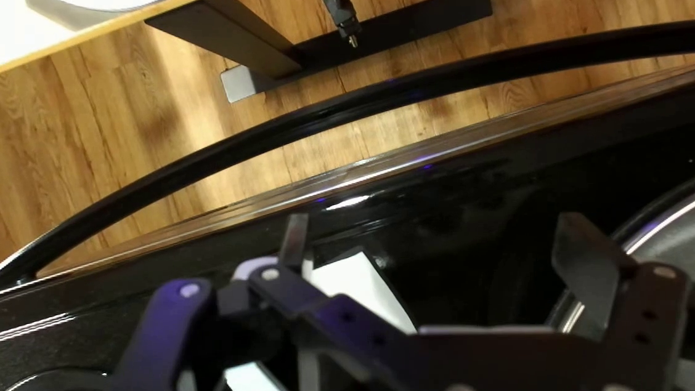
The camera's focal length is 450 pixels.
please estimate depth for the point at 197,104 1211 millimetres
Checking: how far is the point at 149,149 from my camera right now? 1246 millimetres
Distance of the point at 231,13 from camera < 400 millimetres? no
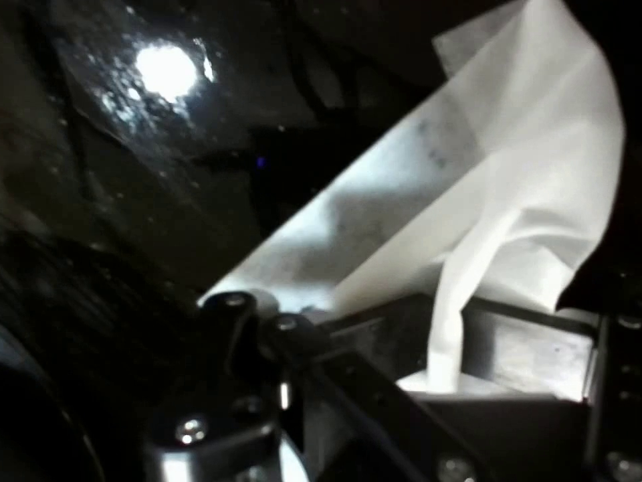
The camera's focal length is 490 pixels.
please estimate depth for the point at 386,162 141 millimetres
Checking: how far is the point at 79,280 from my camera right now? 145 millimetres
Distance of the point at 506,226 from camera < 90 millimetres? no
